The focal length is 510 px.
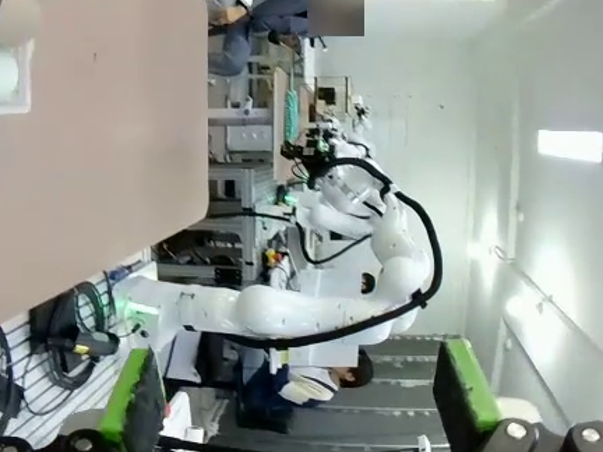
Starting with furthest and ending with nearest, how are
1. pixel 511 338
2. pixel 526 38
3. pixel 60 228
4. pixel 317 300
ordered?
pixel 511 338 > pixel 526 38 > pixel 317 300 > pixel 60 228

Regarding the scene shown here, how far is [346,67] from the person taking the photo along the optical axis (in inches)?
180.71

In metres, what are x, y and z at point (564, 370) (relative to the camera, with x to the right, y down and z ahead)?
(1.695, 0.947, 2.878)

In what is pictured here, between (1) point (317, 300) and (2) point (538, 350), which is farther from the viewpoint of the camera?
(2) point (538, 350)

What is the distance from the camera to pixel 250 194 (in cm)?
266.1

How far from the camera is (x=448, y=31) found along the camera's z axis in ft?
14.16

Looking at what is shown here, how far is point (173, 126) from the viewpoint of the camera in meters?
1.06

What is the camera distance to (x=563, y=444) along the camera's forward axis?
0.09 m

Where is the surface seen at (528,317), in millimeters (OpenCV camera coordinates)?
(1734, 713, 3575)

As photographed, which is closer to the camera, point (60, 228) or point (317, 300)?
point (60, 228)

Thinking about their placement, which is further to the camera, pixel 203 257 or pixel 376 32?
pixel 376 32

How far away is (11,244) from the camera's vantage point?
1.860ft

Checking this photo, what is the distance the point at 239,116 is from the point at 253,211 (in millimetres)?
544

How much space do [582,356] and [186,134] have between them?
8.610 ft

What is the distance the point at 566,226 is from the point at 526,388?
4.793 feet

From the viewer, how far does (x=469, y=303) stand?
4.99 m

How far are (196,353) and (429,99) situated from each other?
10.682ft

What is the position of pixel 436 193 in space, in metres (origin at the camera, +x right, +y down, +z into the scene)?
(1.314, -0.311, 4.812)

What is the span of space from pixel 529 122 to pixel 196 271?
8.658 ft

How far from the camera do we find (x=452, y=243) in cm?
489.4

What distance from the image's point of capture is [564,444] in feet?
0.29

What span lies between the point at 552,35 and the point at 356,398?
121.34 inches

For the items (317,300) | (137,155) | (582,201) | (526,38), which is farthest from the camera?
(526,38)
